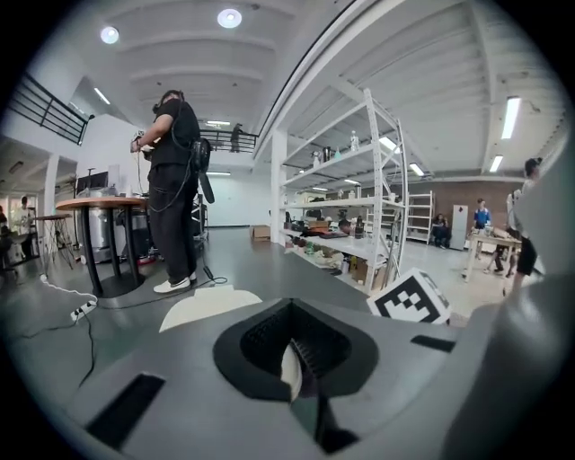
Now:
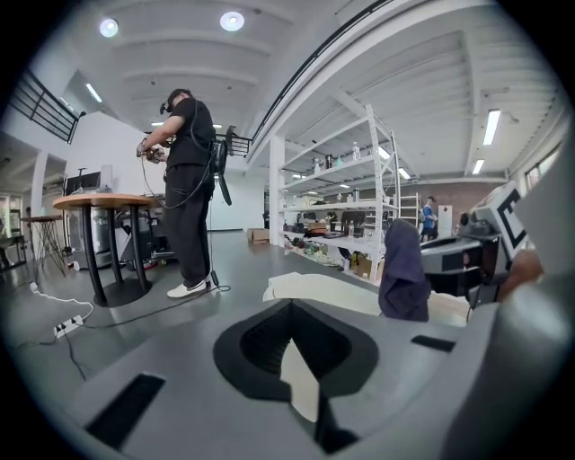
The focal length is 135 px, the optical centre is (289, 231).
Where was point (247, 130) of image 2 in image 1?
[255, 126]
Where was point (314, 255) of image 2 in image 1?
[313, 255]
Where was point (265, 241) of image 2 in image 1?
[266, 238]
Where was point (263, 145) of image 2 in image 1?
[267, 140]
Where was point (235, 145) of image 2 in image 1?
[243, 141]
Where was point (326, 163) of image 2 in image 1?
[324, 155]
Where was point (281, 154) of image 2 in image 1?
[283, 150]
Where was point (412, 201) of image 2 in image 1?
[425, 200]
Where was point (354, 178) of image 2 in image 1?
[357, 172]
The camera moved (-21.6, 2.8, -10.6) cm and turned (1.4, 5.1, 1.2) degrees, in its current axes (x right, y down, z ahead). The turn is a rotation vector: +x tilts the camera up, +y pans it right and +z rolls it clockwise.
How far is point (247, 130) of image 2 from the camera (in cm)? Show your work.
Same point in image 1: (255, 126)
Lens distortion: too large to triangulate
Depth: about 545.2 cm
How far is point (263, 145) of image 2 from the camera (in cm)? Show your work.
Same point in image 1: (267, 140)
Lens distortion: too large to triangulate
Depth: about 307.1 cm
